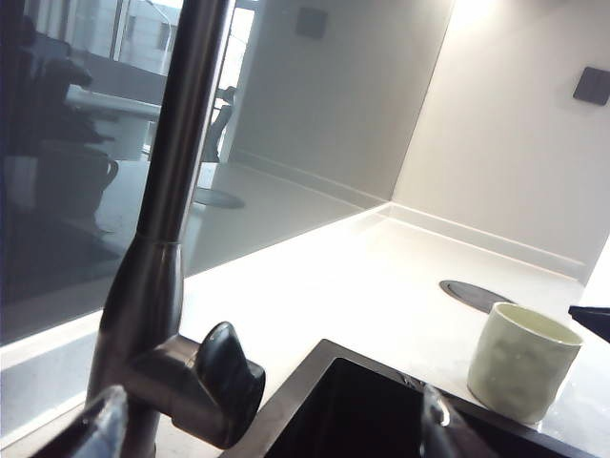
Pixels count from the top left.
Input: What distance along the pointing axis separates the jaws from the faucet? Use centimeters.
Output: 5.0 centimeters from the fingertips.
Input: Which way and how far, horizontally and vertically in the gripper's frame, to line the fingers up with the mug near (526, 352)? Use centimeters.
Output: Move 21.2 centimeters to the right and 22.6 centimeters down.
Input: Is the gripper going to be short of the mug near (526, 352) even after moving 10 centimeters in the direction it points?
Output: yes
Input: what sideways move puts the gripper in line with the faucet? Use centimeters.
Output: Something like 3.2 centimeters to the left.
